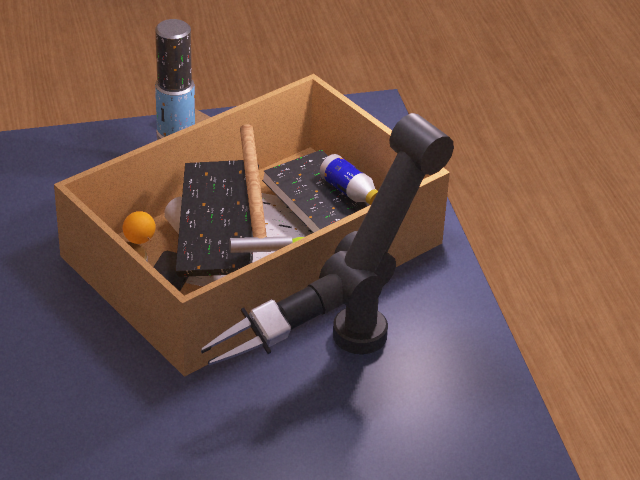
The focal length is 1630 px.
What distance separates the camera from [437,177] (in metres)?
2.991

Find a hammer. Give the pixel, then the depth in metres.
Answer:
[255,204], 2.952 metres

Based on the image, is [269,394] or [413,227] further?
[413,227]

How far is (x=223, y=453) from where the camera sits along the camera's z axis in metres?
2.679

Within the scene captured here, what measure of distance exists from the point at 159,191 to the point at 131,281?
12.65 inches

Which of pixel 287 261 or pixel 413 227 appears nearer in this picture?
pixel 287 261

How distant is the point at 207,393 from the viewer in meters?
2.784

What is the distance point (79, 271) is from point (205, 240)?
0.799ft

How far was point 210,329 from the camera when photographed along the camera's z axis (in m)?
2.791

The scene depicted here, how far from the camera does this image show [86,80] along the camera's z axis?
4.649 m

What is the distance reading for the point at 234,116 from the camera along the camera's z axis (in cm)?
313.5

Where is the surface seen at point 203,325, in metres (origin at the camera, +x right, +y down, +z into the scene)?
(-0.198, 0.145, 2.773)

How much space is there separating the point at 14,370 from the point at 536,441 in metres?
0.898

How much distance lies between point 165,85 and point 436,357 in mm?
734

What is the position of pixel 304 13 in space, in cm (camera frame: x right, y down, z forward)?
(-4.7, -68.8, 496.2)

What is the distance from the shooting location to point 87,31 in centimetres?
484.6

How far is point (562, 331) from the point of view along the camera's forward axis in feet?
12.804

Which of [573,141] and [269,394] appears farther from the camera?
[573,141]
